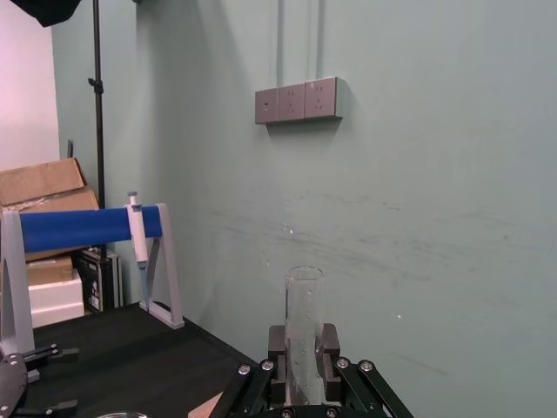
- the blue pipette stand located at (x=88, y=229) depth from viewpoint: 658 mm
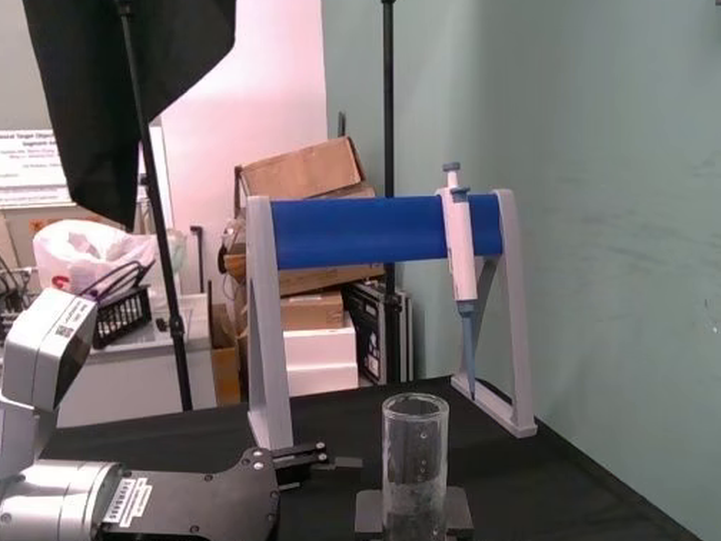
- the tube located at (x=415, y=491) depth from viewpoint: 145 mm
